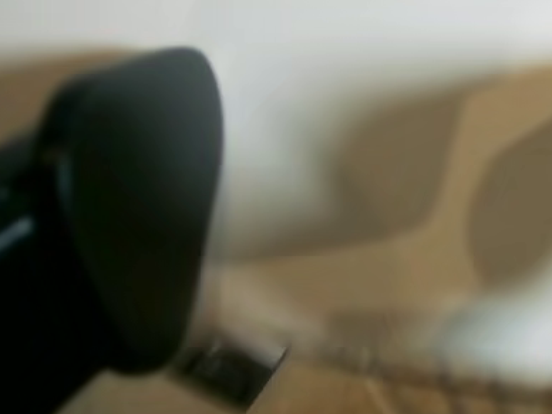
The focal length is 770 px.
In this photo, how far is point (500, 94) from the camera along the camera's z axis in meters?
0.124

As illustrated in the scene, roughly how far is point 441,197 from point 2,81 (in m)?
0.071

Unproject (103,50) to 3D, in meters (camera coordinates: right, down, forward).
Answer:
(-0.026, -0.025, 0.131)

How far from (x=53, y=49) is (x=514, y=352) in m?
0.089

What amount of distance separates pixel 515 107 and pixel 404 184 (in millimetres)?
23

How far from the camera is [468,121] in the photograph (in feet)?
0.411

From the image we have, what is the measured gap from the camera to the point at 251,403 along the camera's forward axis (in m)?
0.878

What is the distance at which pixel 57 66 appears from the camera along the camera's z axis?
132mm

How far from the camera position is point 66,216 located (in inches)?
2.97

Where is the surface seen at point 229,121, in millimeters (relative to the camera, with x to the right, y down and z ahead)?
(-7, -14, 130)

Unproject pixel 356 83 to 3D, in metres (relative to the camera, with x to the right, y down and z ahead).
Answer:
(0.013, -0.020, 0.126)

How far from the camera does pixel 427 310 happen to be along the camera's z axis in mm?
132

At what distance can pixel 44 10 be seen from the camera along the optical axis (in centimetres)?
13.1

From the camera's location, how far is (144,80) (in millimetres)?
89

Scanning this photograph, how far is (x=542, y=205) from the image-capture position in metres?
0.126
